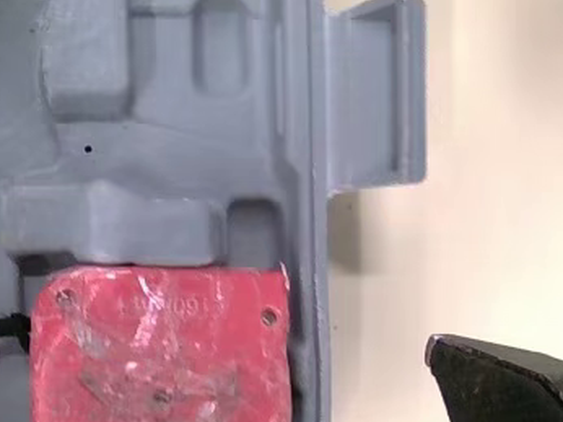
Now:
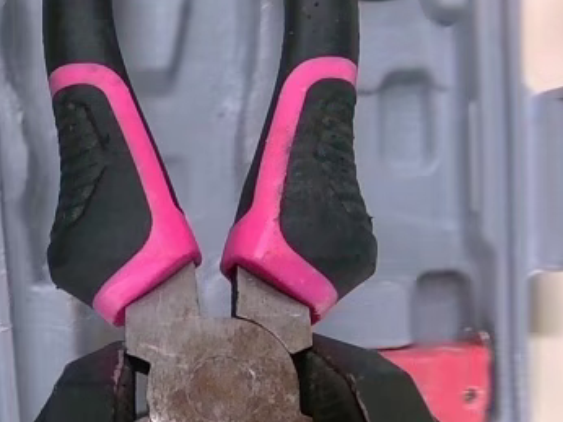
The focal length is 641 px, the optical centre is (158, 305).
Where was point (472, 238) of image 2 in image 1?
[280, 163]
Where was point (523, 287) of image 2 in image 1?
[323, 208]
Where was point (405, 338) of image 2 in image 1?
[208, 256]
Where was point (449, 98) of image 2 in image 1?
[261, 24]
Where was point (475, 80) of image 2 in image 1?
[282, 3]
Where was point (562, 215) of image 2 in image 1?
[357, 135]
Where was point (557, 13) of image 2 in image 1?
out of view
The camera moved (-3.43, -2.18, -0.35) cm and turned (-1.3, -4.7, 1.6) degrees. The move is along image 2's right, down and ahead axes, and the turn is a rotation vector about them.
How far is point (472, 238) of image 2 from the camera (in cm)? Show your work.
Same point in image 1: (280, 163)
Lens distortion: small
Corrected for the turn = (280, 163) rotated by (1.3, 4.7, -1.6) degrees = (332, 141)
Disparity in x = 332 - 472 = -140 px
Pixels from centre = 332 - 158 = 174 px
Depth = (focal length × move right - pixels from centre × move ahead) / disparity = (641 × (-3.43) - 174 × (-0.35)) / (-140) = (-2198.63 - (-60.9)) / (-140) = -2137.73 / (-140) = 15.3 cm
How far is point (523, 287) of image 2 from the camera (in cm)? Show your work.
Same point in image 1: (323, 208)
Lens distortion: small
Corrected for the turn = (323, 208) rotated by (1.3, 4.7, -1.6) degrees = (378, 185)
Disparity in x = 378 - 523 = -145 px
Pixels from centre = 378 - 158 = 220 px
Depth = (focal length × move right - pixels from centre × move ahead) / disparity = (641 × (-3.43) - 220 × (-0.35)) / (-145) = (-2198.63 - (-77)) / (-145) = -2121.63 / (-145) = 14.6 cm
